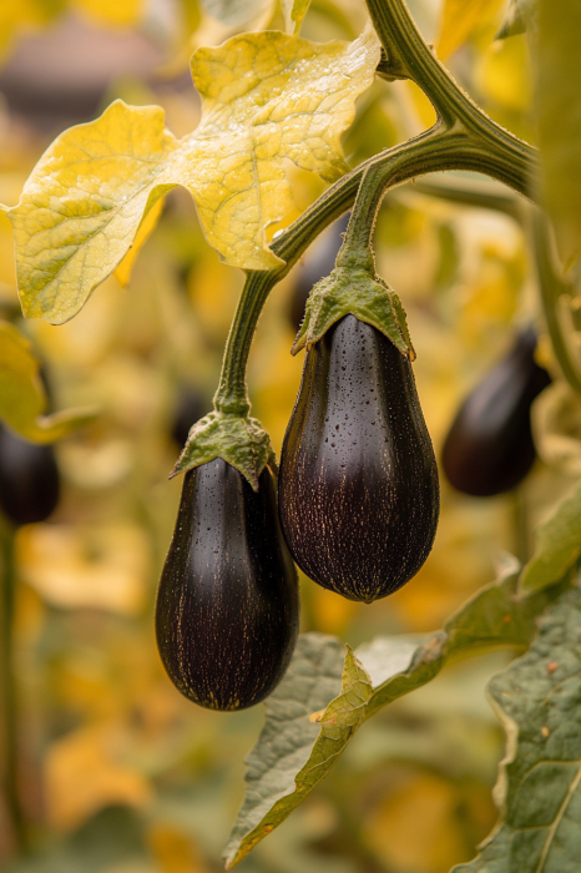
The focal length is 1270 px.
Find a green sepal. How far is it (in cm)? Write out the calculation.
Pixel: (355, 302)
Endpoints: (309, 298), (403, 309)
Apparent size = √((403 − 309)² + (309 − 298)²) = 95 px
Real size ≈ 4.2 cm
Depth = focal length × real size / apparent size = 1270 × 4.2 / 95 = 56.1 cm
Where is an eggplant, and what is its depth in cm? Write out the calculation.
Pixel: (358, 468)
Endpoints: (353, 316), (363, 600)
Apparent size = √((363 − 353)² + (600 − 316)²) = 284 px
Real size ≈ 12.7 cm
Depth = focal length × real size / apparent size = 1270 × 12.7 / 284 = 56.8 cm
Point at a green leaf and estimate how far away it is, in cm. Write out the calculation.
Pixel: (207, 162)
Endpoints: (18, 262), (377, 55)
Apparent size = √((377 − 18)² + (262 − 55)²) = 414 px
Real size ≈ 18.5 cm
Depth = focal length × real size / apparent size = 1270 × 18.5 / 414 = 56.8 cm
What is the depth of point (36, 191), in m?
0.576
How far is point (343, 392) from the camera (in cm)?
57.0
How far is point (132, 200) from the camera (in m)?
0.577
